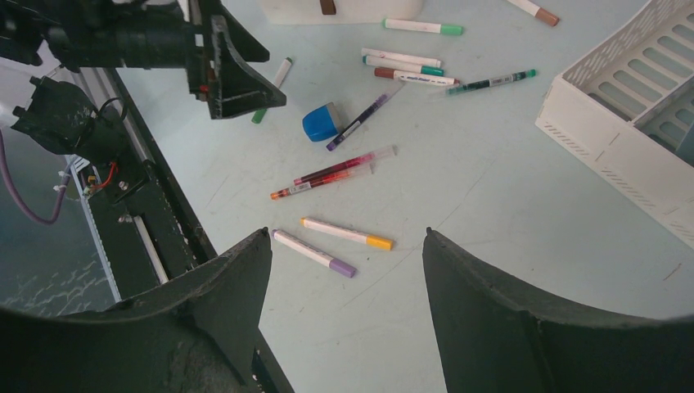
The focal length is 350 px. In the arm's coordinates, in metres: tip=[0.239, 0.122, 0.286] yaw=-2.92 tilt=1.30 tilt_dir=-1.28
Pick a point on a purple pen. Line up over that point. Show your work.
Purple pen: pixel (384, 97)
Spot straight below the gripper: (404, 304)
Offset right in the image ≈ -0.011 m
Offset up in the image ≈ 0.281 m
Image right, in the arm's axes = (cos(yaw), sin(yaw)) = (cos(-2.92), sin(-2.92)) = (-0.976, -0.220)
Image up, in the arm's axes = (-sin(yaw), cos(yaw)) = (0.220, -0.976)
Move = offset right × image right + offset up × image up = -0.011 × (-0.976, -0.220) + 0.281 × (0.220, -0.976) = (0.073, -0.272) m
Target = tip + move = (0.239, 0.122) + (0.073, -0.272) = (0.312, -0.150) m
Length of the move = √(0.073² + (-0.272)²) = 0.282 m
Already lined up (within 0.02 m)? 0.282 ≥ 0.02, so no
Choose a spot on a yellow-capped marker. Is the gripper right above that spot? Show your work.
Yellow-capped marker: pixel (376, 241)
Spot straight below the gripper: (404, 304)
Offset right in the image ≈ -0.028 m
Offset up in the image ≈ 0.072 m
Image right, in the arm's axes = (cos(yaw), sin(yaw)) = (cos(-2.92), sin(-2.92)) = (-0.976, -0.220)
Image up, in the arm's axes = (-sin(yaw), cos(yaw)) = (0.220, -0.976)
Move = offset right × image right + offset up × image up = -0.028 × (-0.976, -0.220) + 0.072 × (0.220, -0.976) = (0.043, -0.064) m
Target = tip + move = (0.239, 0.122) + (0.043, -0.064) = (0.282, 0.058) m
Length of the move = √(0.043² + (-0.064)²) = 0.077 m
Lined up (within 0.02 m)? 0.077 ≥ 0.02, so no
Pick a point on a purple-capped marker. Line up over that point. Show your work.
Purple-capped marker: pixel (331, 262)
Spot straight below the gripper: (404, 304)
Offset right in the image ≈ -0.085 m
Offset up in the image ≈ 0.050 m
Image right, in the arm's axes = (cos(yaw), sin(yaw)) = (cos(-2.92), sin(-2.92)) = (-0.976, -0.220)
Image up, in the arm's axes = (-sin(yaw), cos(yaw)) = (0.220, -0.976)
Move = offset right × image right + offset up × image up = -0.085 × (-0.976, -0.220) + 0.050 × (0.220, -0.976) = (0.094, -0.030) m
Target = tip + move = (0.239, 0.122) + (0.094, -0.030) = (0.333, 0.092) m
Length of the move = √(0.094² + (-0.030)²) = 0.099 m
Already lined up (within 0.02 m)? 0.099 ≥ 0.02, so no
